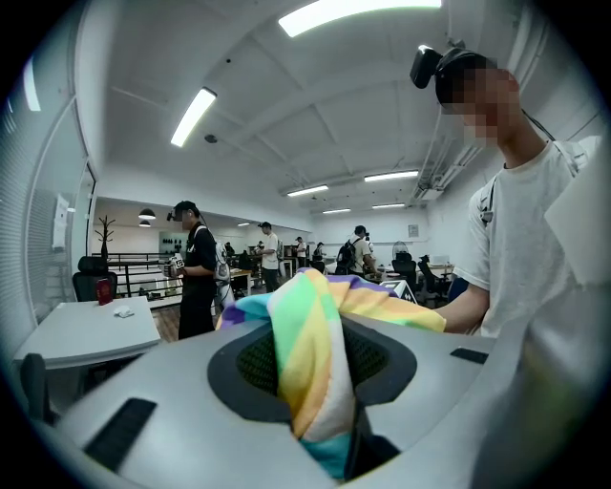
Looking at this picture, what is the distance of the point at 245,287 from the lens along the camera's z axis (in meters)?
3.044

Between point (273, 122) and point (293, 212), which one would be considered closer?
point (273, 122)

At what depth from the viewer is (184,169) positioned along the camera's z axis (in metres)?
2.402

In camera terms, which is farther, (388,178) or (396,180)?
(396,180)

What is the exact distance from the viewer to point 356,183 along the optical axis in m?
4.351

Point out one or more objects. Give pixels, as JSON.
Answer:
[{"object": "striped fabric", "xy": [307, 353]}]

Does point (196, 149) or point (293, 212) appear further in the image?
point (293, 212)

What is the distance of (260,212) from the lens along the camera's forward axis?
445.7cm

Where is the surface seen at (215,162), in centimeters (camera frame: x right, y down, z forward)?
(-228.7, -200.5, 299.1)

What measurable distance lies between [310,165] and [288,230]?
260.8 centimetres

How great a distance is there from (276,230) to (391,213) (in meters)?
4.721

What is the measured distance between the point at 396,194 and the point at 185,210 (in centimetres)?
615.8

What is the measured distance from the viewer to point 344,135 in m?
2.619

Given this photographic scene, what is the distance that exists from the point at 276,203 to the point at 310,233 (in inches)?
72.55

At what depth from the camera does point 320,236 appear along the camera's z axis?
19.197 feet

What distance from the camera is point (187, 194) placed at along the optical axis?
255.4cm

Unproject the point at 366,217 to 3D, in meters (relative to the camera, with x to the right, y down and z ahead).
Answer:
(2.383, -1.032, 5.526)

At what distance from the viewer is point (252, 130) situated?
239.7cm
